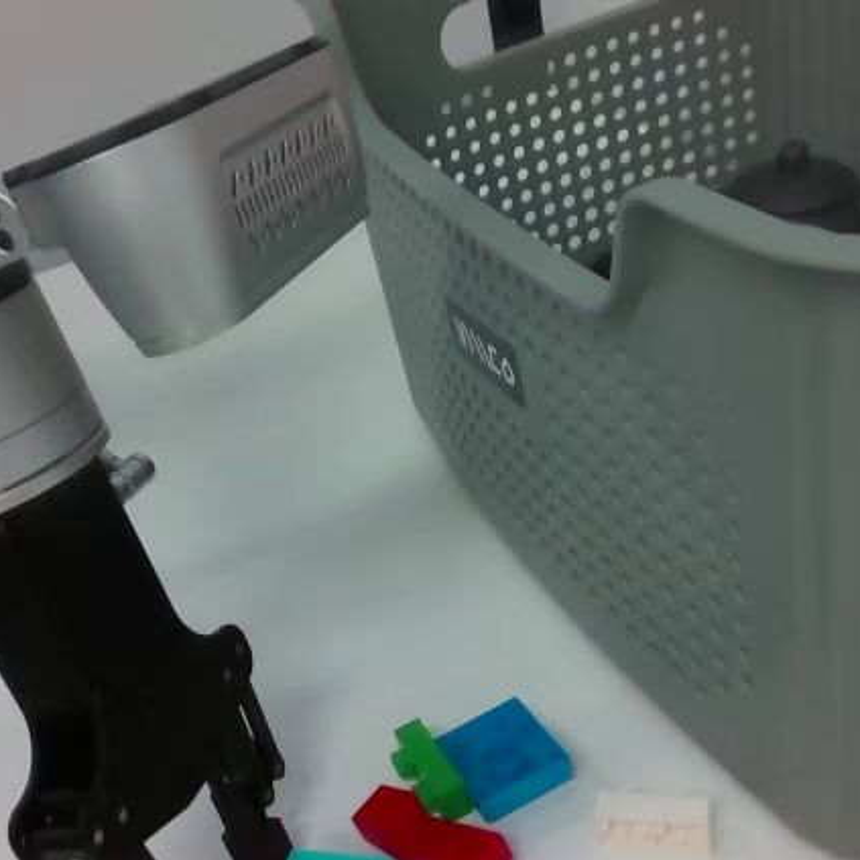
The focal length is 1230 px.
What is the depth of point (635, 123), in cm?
55.5
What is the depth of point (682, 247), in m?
0.245
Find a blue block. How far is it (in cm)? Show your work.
Location: (505, 757)
Endpoints: (484, 715), (532, 800)
Size in the image = √((532 - 484)² + (800 - 715)²) = 98 px
Actual size ≈ 3.1 cm
Depth = focal length × actual size / size in the image = 1230 × 3.1 / 98 = 38.9 cm
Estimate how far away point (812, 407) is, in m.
0.239
